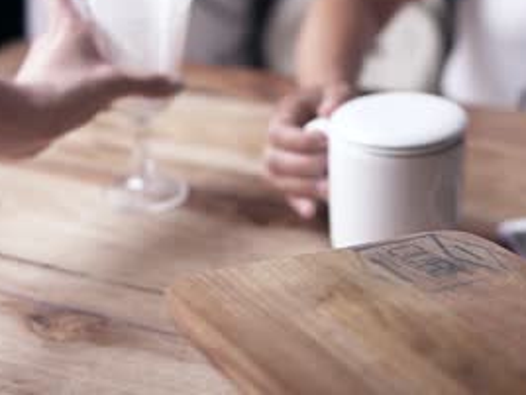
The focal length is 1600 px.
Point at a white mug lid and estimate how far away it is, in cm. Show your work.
Position in the image: (399, 120)
Opposite edges: (332, 120), (466, 120)
Apparent span = 466 - 332 = 134 px
Real span ~ 8.6 cm
Distance from the camera = focal length * real span / apparent span = 1600 * 8.6 / 134 = 102.7 cm
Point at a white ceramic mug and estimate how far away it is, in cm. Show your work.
Position in the image: (393, 166)
Opposite edges: (344, 246), (436, 97)
Apparent span = sqrt((436 - 344)**2 + (246 - 97)**2) = 175 px
Real span ~ 11.3 cm
Distance from the camera = focal length * real span / apparent span = 1600 * 11.3 / 175 = 103.3 cm
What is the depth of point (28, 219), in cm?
114.8
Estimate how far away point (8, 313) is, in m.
1.031
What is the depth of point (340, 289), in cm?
88.6
